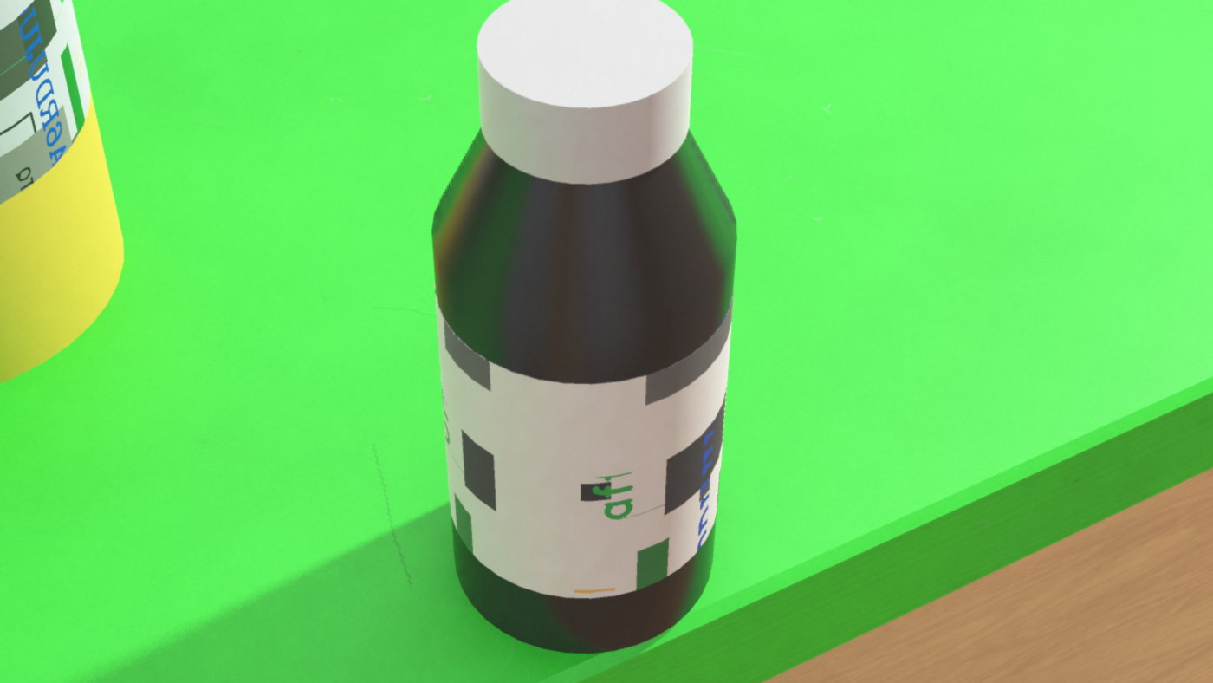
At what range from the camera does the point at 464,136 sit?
16.75 inches

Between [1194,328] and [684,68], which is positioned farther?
[1194,328]

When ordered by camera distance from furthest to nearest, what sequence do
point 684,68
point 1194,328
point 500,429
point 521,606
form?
1. point 1194,328
2. point 521,606
3. point 500,429
4. point 684,68

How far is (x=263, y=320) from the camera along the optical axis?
381 millimetres

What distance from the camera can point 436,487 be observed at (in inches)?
13.74

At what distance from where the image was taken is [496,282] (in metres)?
0.272

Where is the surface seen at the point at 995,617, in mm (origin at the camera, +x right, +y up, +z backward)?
(309, -219, -1507)

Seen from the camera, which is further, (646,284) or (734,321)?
(734,321)

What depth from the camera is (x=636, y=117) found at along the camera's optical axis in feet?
0.842

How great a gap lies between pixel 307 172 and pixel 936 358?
142 mm

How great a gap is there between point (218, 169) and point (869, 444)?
0.157m

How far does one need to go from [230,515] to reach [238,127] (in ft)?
0.380

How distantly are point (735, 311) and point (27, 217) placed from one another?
13.8cm

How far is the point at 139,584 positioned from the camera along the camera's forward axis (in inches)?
13.07

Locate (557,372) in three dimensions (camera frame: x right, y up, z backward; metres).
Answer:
(-0.007, -0.004, -0.276)

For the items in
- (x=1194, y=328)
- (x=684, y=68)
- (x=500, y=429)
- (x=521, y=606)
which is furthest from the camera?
(x=1194, y=328)

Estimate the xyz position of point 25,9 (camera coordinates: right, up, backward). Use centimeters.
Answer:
(-10.1, 5.8, -33.1)

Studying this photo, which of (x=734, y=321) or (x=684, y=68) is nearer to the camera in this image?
(x=684, y=68)

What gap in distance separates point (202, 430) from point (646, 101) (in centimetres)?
14.0

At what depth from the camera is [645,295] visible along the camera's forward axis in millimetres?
270

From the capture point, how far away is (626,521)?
30.0cm

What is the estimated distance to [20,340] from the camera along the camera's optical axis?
14.35 inches
